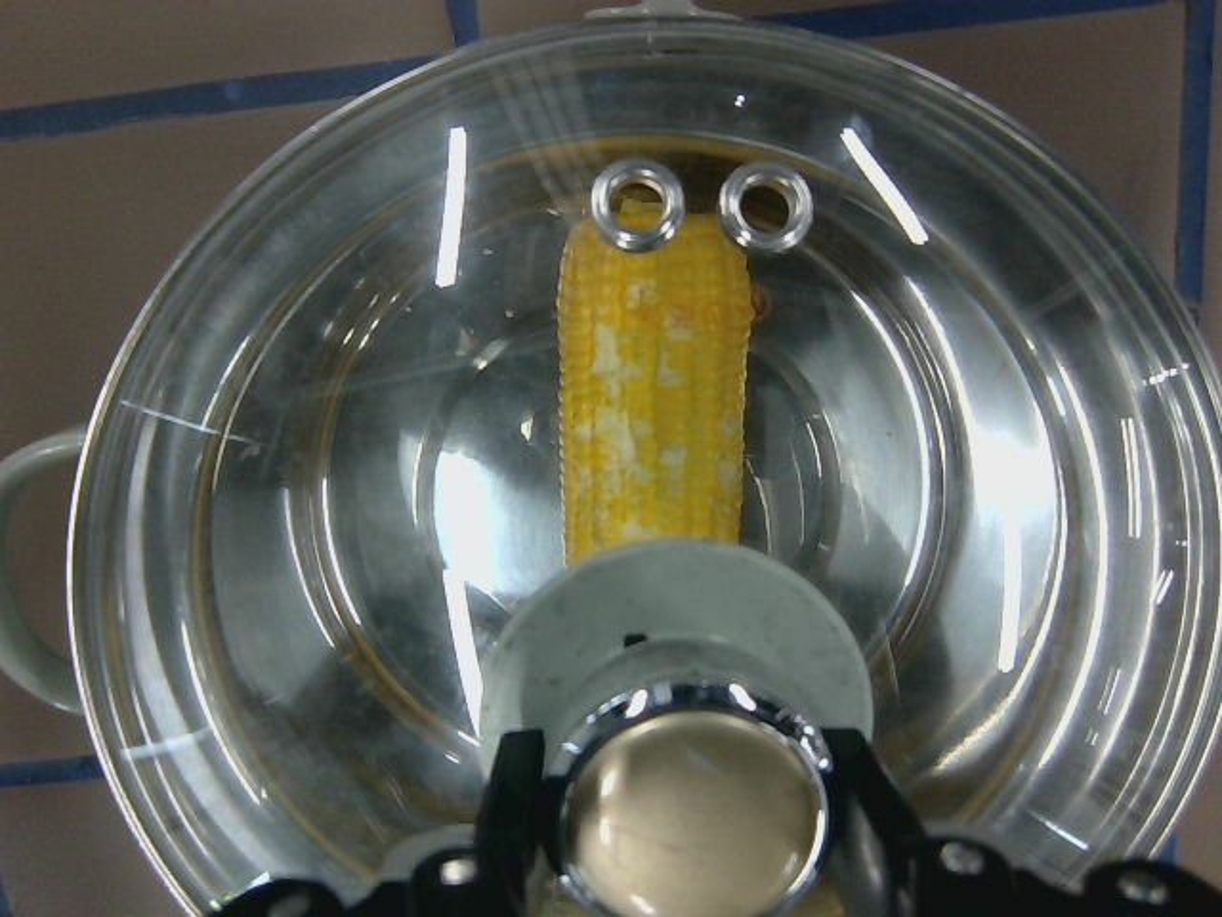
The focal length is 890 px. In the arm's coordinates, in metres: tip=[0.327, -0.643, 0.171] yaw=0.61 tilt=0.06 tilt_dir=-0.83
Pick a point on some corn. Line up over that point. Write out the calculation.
Corn: at (655, 323)
Where the gripper would land: (680, 778)
Error right in the picture ≈ 0.001 m
Error up in the picture ≈ 0.080 m
Picture right, in the arm's axes = (cos(yaw), sin(yaw)) = (cos(0.61), sin(0.61)) = (0.820, 0.573)
Picture up, in the arm's axes = (-sin(yaw), cos(yaw)) = (-0.573, 0.820)
Move = error right × picture right + error up × picture up = 0.001 × (0.820, 0.573) + 0.080 × (-0.573, 0.820) = (-0.045, 0.066) m
Goal = tip + move = (0.327, -0.643) + (-0.045, 0.066) = (0.282, -0.577) m
Distance to move = √((-0.045)² + 0.066²) = 0.080 m
Lined up to begin with (within 0.02 m)? 0.080 ≥ 0.02, so no
